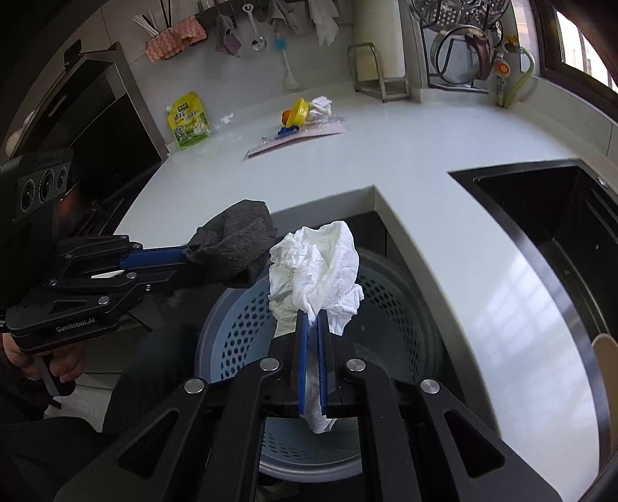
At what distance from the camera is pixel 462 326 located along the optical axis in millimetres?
127

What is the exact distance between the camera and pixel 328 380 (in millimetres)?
76

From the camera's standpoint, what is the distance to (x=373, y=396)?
0.063 m

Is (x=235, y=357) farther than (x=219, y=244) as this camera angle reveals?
Yes

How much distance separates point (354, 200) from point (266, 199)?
0.103m

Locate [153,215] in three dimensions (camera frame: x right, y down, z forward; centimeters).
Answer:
(-27.8, -8.5, 34.8)

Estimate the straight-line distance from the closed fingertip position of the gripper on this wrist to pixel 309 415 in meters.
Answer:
0.048

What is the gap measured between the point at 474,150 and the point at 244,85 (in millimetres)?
660

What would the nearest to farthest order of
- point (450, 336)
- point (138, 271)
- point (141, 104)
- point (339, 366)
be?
point (339, 366) → point (138, 271) → point (450, 336) → point (141, 104)

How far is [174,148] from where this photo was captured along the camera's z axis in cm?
64.2

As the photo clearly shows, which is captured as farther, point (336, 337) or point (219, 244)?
point (219, 244)

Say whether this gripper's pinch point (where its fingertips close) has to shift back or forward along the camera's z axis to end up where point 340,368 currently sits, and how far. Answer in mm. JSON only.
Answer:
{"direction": "back", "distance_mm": 48}

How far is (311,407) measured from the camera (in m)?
0.104

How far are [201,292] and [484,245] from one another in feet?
1.175

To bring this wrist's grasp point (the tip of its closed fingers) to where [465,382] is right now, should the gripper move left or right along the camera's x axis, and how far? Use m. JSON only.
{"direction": "right", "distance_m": 0.106}

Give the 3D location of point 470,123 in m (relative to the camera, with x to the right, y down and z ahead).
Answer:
(0.310, -0.271, 0.322)

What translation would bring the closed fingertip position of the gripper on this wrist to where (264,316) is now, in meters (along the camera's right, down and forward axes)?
(-0.069, 0.041, 0.211)

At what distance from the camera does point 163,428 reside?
0.048 m

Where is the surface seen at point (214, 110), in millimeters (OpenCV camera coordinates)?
(-305, -490, 600)

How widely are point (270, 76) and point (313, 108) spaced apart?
35.9cm

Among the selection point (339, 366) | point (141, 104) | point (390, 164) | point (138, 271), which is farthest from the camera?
point (141, 104)

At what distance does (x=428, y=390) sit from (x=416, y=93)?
0.626m

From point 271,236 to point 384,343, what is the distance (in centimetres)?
28.6

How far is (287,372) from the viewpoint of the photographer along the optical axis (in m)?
0.080

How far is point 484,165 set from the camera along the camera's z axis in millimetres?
229

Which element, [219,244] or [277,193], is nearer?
[219,244]

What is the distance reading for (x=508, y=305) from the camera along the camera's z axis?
0.402 ft
